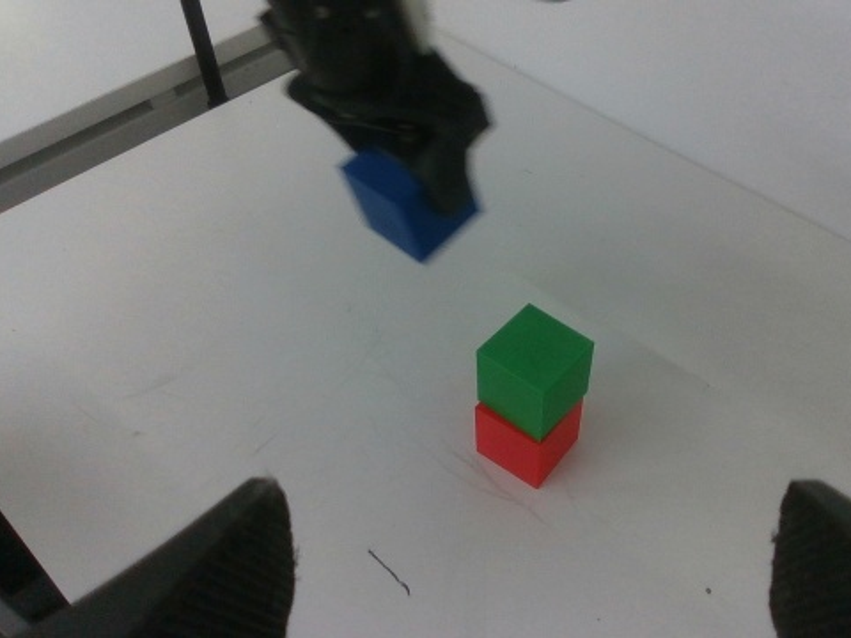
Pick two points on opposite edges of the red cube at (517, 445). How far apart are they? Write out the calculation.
Real size: about 6.4 cm
Endpoints: (475, 446), (573, 444)
Size in the image = sqrt((573 - 475)^2 + (446 - 444)^2) = 98 px
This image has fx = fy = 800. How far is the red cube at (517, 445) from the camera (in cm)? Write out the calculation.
Depth = focal length * real size / size in the image = 800 * 6.4 / 98 = 52.2 cm
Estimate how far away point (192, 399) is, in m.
0.57
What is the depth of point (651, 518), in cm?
50.7
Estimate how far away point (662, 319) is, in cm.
61.0
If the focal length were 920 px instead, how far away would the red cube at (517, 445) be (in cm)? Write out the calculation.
Depth = focal length * real size / size in the image = 920 * 6.4 / 98 = 60.1 cm
